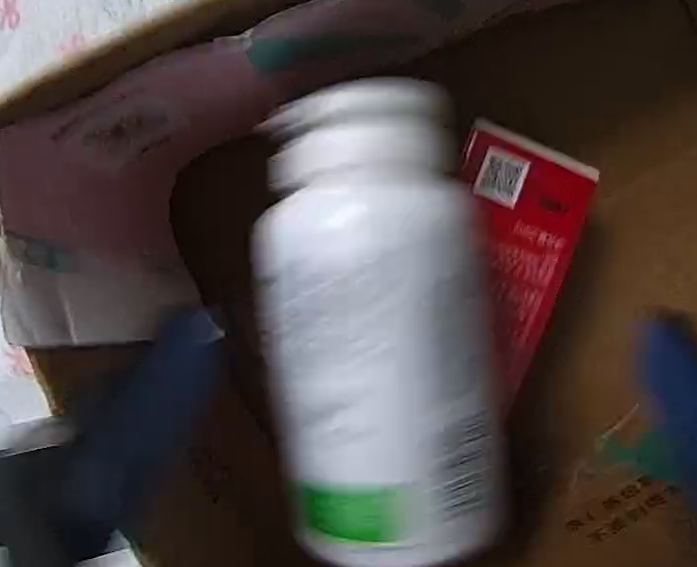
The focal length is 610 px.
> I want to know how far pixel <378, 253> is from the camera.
14.0 cm or so.
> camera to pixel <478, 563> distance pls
Looks like 17.2 cm.
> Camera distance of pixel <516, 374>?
17.0 cm or so.
